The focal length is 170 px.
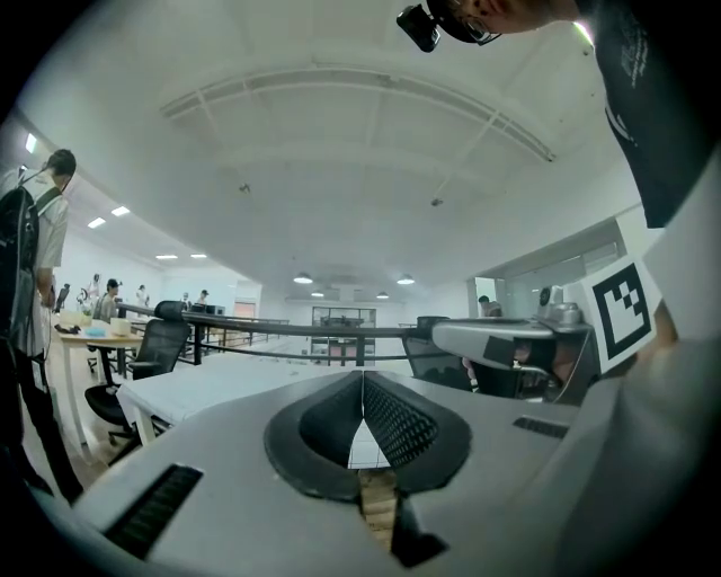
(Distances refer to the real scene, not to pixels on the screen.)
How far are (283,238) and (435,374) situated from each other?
4825 mm

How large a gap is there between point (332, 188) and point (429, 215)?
90.74 inches

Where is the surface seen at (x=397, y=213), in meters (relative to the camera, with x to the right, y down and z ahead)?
(0.800, -1.720, 3.726)

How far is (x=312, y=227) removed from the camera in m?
4.122

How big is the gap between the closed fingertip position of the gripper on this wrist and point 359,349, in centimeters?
121.3

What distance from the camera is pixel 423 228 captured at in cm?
416.6

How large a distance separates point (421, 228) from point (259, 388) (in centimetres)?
453.3

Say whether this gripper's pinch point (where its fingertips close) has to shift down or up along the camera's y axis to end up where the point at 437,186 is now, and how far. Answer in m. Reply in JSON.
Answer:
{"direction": "up", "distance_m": 2.045}

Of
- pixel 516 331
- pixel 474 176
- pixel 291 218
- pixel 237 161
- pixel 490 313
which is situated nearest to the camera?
pixel 516 331

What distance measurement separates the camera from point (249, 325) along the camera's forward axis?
116.0 centimetres

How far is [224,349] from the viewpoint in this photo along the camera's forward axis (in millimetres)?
1117

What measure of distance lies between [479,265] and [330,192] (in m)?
3.699

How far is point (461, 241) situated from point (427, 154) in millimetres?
2658

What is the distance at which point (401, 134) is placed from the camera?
1.999 m

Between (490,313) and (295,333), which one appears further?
(490,313)

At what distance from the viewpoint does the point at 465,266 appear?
12.949 ft

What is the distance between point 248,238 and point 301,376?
4038 millimetres

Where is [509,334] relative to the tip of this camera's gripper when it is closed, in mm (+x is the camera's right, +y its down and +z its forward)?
(108, -16, -3)

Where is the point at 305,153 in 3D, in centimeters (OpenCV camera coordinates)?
(-91.6, -215.9, 225.3)

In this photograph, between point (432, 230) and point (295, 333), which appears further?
point (432, 230)

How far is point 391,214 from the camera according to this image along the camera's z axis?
12.358 ft

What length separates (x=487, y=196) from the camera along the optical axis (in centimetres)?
295.9

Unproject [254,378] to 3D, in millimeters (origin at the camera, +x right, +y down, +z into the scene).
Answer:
(-546, 457, 710)

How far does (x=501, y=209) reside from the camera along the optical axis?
114.58 inches

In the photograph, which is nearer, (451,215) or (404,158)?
(404,158)

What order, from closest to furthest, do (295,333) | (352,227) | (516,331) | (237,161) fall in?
1. (516,331)
2. (295,333)
3. (237,161)
4. (352,227)

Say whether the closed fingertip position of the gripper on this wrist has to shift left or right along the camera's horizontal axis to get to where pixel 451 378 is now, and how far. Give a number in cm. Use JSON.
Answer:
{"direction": "right", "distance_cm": 60.8}
